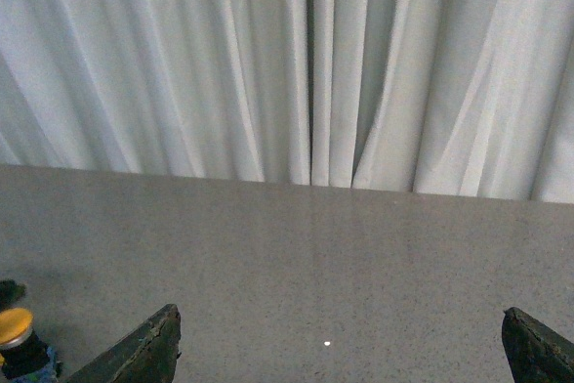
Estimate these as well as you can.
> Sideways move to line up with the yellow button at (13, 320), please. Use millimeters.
260 millimeters to the left
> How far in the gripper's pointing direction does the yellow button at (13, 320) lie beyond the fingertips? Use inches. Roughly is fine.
7 inches
